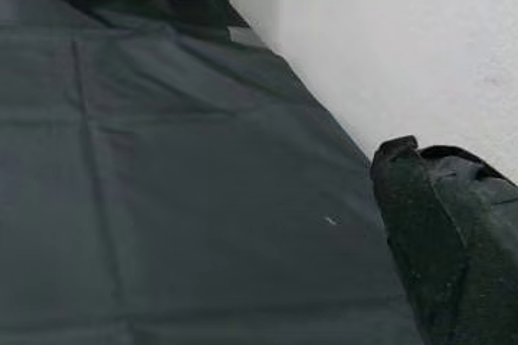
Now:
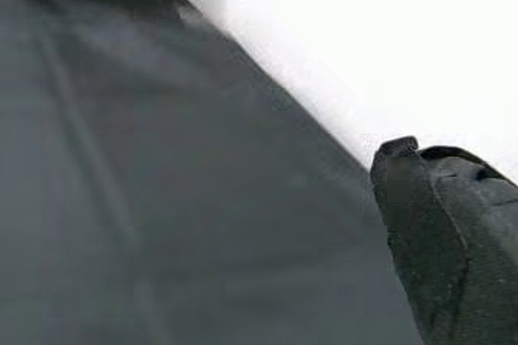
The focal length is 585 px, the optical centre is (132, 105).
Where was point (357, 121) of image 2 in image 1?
hidden
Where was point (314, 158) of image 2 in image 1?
hidden
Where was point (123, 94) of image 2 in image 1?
[154, 109]
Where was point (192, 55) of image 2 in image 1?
[238, 74]
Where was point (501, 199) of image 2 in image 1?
on the gripper
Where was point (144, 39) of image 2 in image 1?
[190, 55]
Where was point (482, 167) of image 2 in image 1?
on the gripper
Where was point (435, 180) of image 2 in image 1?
on the gripper
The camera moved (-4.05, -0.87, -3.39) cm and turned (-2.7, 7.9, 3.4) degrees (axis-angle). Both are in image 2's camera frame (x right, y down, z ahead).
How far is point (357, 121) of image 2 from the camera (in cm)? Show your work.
Same point in image 1: hidden, so can't triangulate
Estimated depth ≈ 41.0 cm
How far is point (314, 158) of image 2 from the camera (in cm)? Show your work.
Same point in image 1: hidden, so can't triangulate
Estimated depth ≈ 44.7 cm
